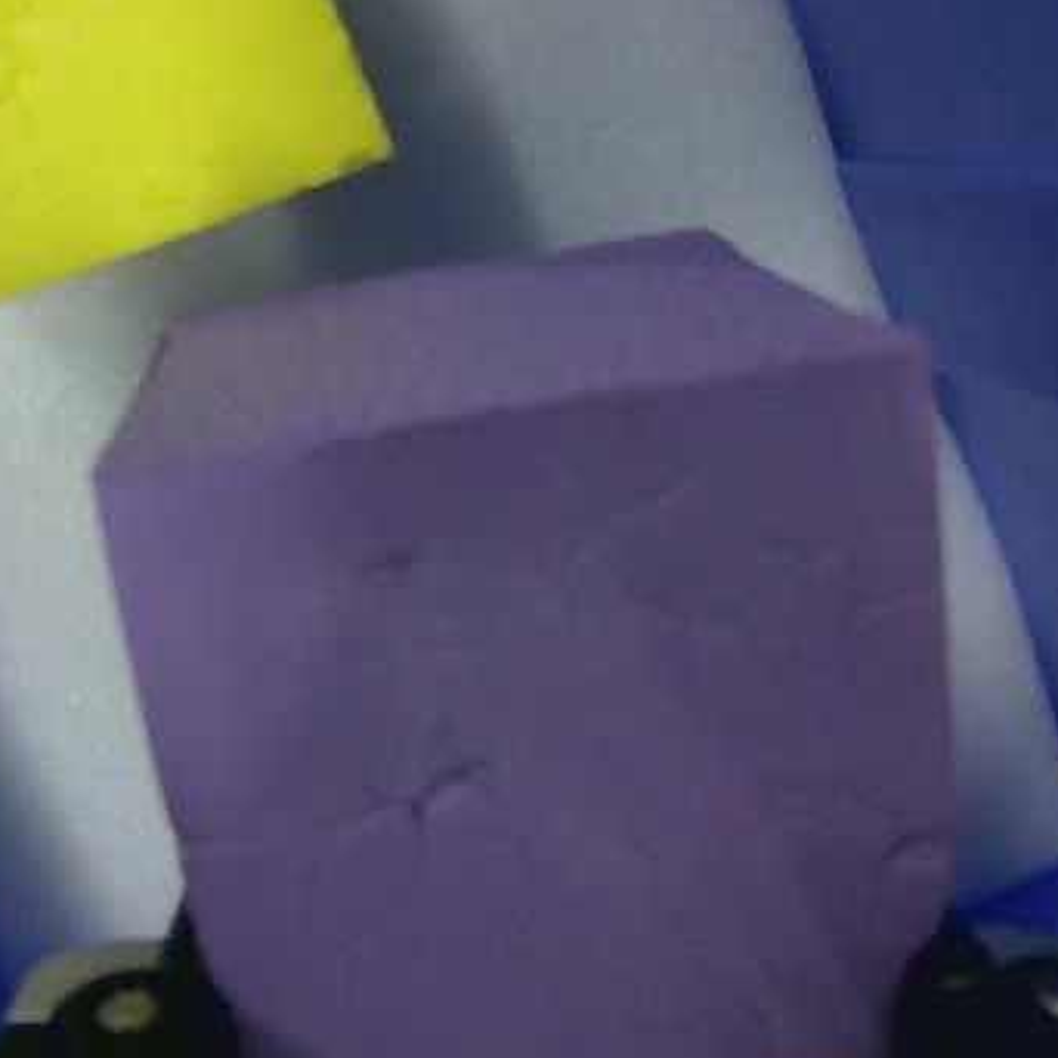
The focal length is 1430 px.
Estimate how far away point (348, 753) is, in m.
0.103
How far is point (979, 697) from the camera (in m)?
0.229
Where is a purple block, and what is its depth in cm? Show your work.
Location: (530, 570)
Opposite edges: (145, 690), (942, 644)
Apparent size = √((942 − 145)² + (690 − 644)²) = 798 px
Actual size ≈ 5.8 cm
Distance from the camera = focal length × actual size / apparent size = 1430 × 5.8 / 798 = 10.4 cm
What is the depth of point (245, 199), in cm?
15.0
